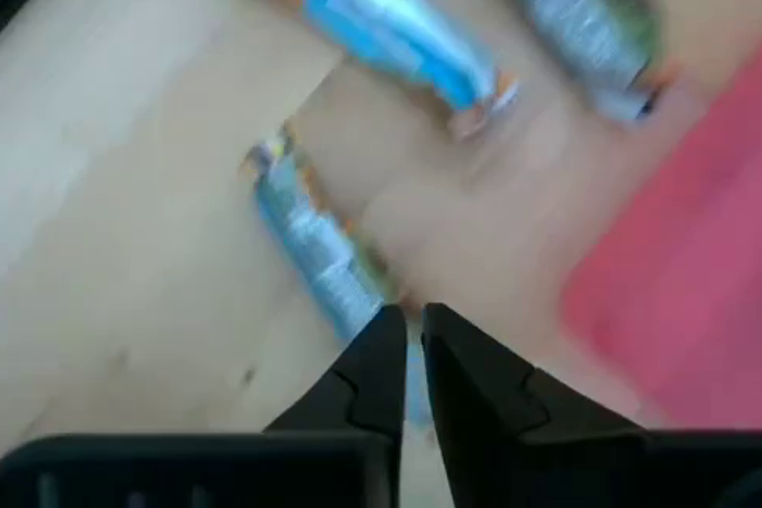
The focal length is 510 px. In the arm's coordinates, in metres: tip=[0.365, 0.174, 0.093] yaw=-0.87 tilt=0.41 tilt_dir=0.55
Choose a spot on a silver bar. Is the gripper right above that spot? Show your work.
Silver bar: at (356, 292)
Spot straight below the gripper: (378, 295)
Offset right in the picture: about -0.008 m
Offset up in the picture: about 0.001 m
Picture right, in the arm's axes = (cos(yaw), sin(yaw)) = (cos(-0.87), sin(-0.87)) = (0.645, -0.764)
Picture up, in the arm's axes = (-sin(yaw), cos(yaw)) = (0.764, 0.645)
Move = offset right * picture right + offset up * picture up = -0.008 * (0.645, -0.764) + 0.001 * (0.764, 0.645) = (-0.004, 0.007) m
Goal = tip + move = (0.365, 0.174) + (-0.004, 0.007) = (0.361, 0.181) m
Distance to move = sqrt((-0.004)^2 + 0.007^2) = 0.008 m
Lined up (within 0.02 m)? 0.008 < 0.02, so yes
